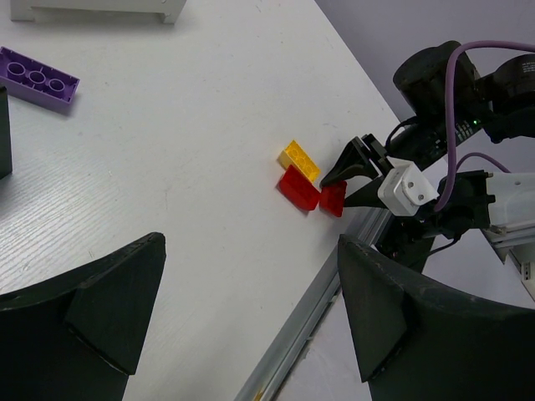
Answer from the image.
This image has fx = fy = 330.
Quick check: is the red lego at column 296, row 187 less than 3.5 inches wide?
yes

Moving the red lego at column 296, row 187 toward the purple brick at column 32, row 81: is that a move to the left or to the right in this view?
left

Moving the red lego at column 296, row 187 toward the purple brick at column 32, row 81: up or down, as seen in the picture?
up

Imagine the robot picked up the red lego at column 296, row 187 and placed it at the purple brick at column 32, row 81. Would it have moved the object closer to the camera or farther from the camera?
closer

